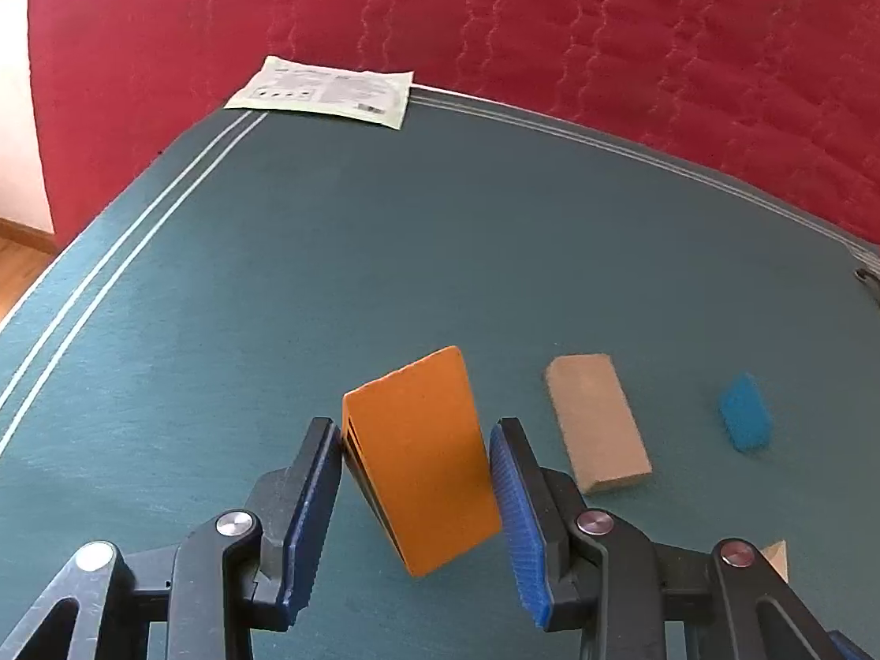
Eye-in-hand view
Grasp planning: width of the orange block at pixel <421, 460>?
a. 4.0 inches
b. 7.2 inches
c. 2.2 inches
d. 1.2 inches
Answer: d. 1.2 inches
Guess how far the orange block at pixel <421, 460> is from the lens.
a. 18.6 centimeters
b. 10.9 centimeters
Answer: b. 10.9 centimeters
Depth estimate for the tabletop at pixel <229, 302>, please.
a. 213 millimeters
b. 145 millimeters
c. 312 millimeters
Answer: a. 213 millimeters
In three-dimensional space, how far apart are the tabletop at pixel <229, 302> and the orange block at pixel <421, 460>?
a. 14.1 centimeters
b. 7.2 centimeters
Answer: a. 14.1 centimeters
